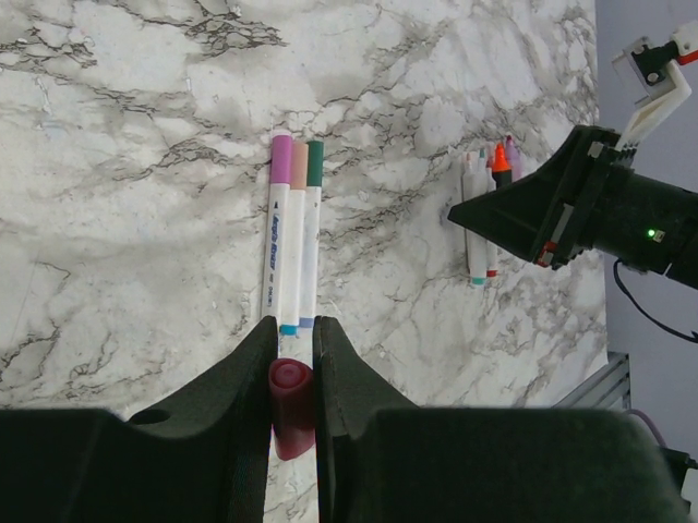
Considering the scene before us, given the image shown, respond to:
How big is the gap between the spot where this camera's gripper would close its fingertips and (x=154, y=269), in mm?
130

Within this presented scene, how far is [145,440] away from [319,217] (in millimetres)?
273

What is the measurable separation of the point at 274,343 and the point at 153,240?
153 millimetres

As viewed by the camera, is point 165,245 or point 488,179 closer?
point 165,245

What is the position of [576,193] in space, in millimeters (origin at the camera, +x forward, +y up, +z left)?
(331, 46, -154)

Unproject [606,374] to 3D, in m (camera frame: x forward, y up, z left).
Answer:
(0.712, -0.166, -0.377)

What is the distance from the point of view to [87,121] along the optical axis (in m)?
0.220

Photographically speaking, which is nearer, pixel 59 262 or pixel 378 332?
pixel 59 262

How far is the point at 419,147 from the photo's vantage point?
0.401m

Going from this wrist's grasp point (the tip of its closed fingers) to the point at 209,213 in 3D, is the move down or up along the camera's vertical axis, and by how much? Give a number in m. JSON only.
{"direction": "up", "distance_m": 0.048}

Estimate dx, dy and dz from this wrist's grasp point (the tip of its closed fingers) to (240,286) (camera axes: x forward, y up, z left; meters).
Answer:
(0.134, 0.006, 0.049)

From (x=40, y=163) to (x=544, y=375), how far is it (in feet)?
1.827

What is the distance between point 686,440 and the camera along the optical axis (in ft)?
2.332

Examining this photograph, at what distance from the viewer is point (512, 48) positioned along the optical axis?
511 mm

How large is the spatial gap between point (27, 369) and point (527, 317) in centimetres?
48.3

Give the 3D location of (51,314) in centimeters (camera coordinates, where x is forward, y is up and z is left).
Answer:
(21.0, -2.5, 13.8)

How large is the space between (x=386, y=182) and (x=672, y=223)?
0.189 meters

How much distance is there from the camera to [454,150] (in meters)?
0.438

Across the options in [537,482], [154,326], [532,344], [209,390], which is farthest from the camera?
[532,344]

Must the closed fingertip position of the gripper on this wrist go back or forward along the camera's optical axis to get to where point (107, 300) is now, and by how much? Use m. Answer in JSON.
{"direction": "forward", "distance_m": 0.079}

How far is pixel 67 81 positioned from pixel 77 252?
8.1 centimetres

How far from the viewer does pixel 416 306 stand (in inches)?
15.80

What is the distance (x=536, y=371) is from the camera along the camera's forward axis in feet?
1.841

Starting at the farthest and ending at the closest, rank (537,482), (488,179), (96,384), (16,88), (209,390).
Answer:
1. (488,179)
2. (96,384)
3. (16,88)
4. (209,390)
5. (537,482)

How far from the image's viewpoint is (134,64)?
0.236 metres

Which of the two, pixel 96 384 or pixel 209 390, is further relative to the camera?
pixel 96 384

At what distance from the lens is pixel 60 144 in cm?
21.2
